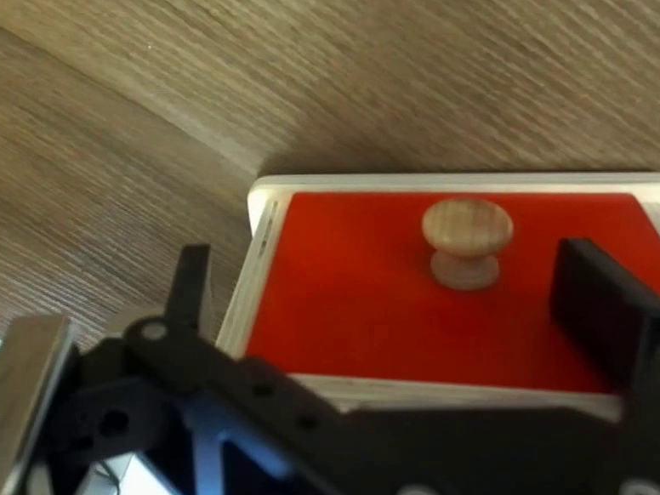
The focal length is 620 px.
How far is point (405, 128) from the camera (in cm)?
22.6
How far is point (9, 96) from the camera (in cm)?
25.3
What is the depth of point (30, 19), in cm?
23.6
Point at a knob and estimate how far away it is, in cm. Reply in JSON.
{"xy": [466, 229], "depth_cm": 17.6}
